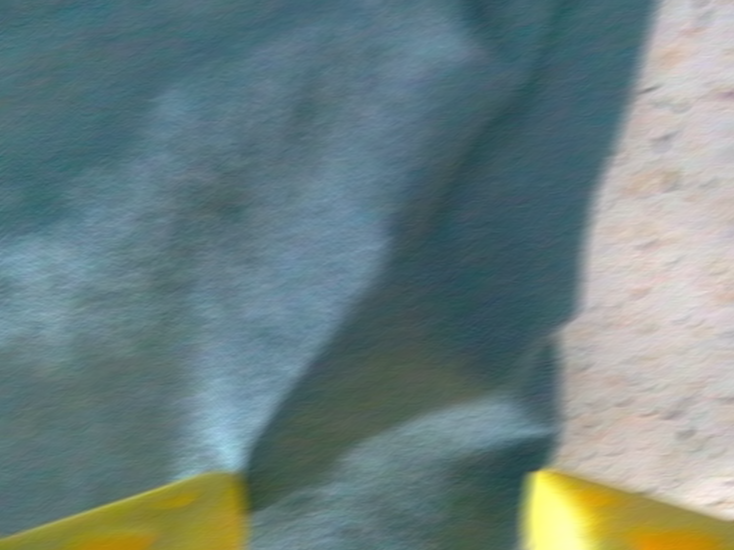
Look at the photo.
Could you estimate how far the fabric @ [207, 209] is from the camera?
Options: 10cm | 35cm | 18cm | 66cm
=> 10cm
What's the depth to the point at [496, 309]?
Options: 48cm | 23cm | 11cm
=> 11cm
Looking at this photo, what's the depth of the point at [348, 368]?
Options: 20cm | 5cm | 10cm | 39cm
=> 10cm
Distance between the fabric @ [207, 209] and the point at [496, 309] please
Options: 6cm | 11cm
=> 6cm
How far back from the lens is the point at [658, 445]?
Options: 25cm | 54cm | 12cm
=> 12cm
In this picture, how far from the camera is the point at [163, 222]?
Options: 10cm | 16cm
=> 10cm
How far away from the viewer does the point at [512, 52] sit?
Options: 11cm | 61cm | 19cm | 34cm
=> 11cm
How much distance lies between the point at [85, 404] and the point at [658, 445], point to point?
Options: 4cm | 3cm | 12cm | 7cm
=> 12cm
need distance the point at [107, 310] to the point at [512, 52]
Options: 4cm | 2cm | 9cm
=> 9cm
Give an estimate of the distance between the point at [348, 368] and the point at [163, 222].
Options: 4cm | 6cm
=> 4cm
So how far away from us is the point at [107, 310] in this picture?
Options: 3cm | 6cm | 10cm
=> 10cm
